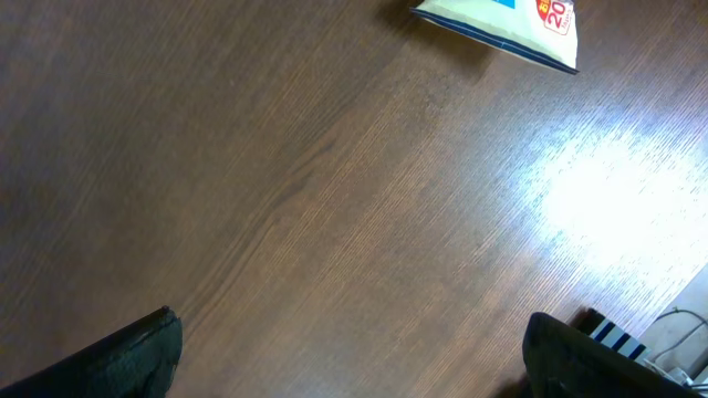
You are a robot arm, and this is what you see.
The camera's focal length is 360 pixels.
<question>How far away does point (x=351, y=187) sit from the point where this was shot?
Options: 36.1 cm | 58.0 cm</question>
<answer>36.1 cm</answer>
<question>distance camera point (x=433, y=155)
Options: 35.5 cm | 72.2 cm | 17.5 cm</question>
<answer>35.5 cm</answer>
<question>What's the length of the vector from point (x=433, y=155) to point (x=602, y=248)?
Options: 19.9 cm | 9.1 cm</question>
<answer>19.9 cm</answer>
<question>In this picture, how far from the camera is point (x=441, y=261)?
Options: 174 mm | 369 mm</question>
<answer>369 mm</answer>
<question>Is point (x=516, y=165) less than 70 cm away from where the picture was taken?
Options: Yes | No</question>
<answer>Yes</answer>
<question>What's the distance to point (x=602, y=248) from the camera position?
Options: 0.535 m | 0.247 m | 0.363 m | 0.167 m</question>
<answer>0.363 m</answer>
